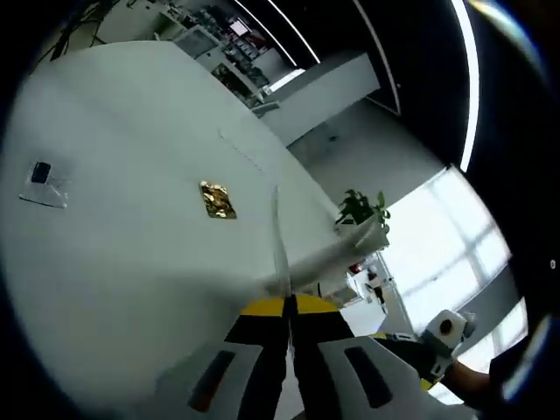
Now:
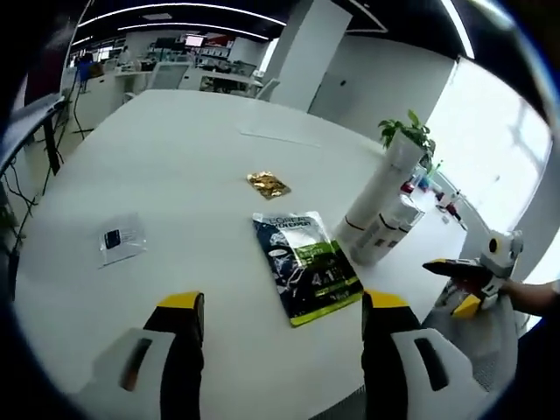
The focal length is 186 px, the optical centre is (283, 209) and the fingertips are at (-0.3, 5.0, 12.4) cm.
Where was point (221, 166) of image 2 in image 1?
[182, 158]
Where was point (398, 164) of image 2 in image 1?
[359, 245]
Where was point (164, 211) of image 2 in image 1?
[101, 173]
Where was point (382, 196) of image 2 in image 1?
[327, 268]
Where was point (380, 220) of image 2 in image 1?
[316, 290]
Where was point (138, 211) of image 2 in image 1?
[79, 158]
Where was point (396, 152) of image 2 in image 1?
[361, 234]
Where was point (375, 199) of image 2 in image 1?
[319, 267]
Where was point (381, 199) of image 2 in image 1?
[325, 271]
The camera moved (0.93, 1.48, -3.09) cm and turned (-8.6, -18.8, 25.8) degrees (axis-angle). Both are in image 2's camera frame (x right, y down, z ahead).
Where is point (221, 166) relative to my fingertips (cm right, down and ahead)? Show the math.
Same point in image 1: (182, 158)
Lens distortion: too large to triangulate
Depth by eye ≈ 32.7 cm
Right of the camera ≈ -11.5 cm
Down from the camera ≈ -8.1 cm
Offset = (right, down, depth) − fingertips = (-11.5, -8.1, 32.7) − (-0.3, 5.0, 12.4) = (-11.2, -13.1, 20.3) cm
Between the fingers? no
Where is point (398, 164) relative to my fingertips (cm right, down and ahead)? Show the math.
Same point in image 1: (359, 245)
Lens distortion: too large to triangulate
Depth by eye ≈ 20.4 cm
Right of the camera ≈ 15.1 cm
Down from the camera ≈ -6.0 cm
Offset = (right, down, depth) − fingertips = (15.1, -6.0, 20.4) − (-0.3, 5.0, 12.4) = (15.4, -11.0, 8.0) cm
Between the fingers? no
